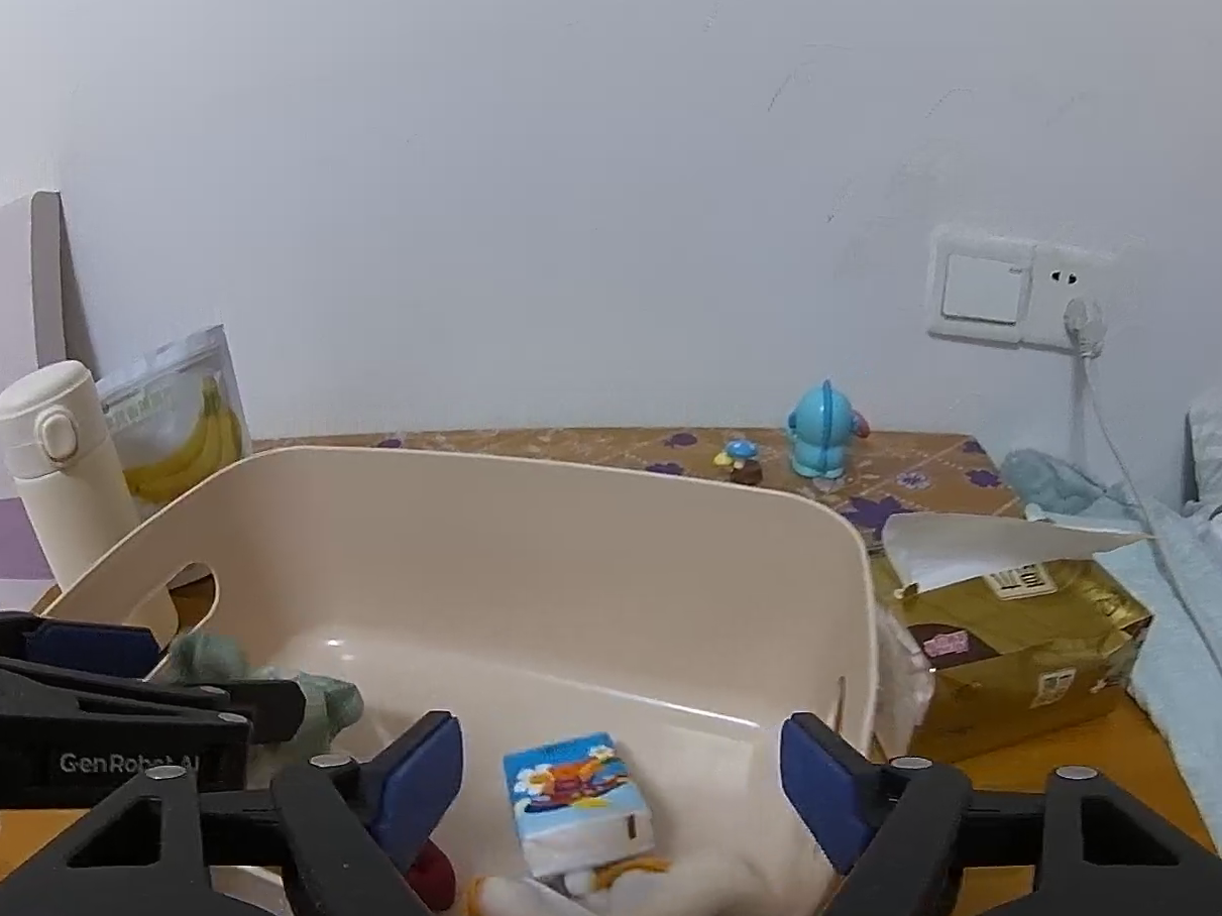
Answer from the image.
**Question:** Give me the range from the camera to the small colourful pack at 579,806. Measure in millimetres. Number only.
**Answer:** 273

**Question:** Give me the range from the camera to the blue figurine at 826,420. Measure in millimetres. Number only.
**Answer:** 506

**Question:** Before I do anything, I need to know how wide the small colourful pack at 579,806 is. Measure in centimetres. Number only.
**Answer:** 4.8

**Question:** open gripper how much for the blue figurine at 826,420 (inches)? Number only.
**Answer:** 1.8

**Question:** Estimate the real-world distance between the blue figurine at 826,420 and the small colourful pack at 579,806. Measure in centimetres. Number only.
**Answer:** 33.7

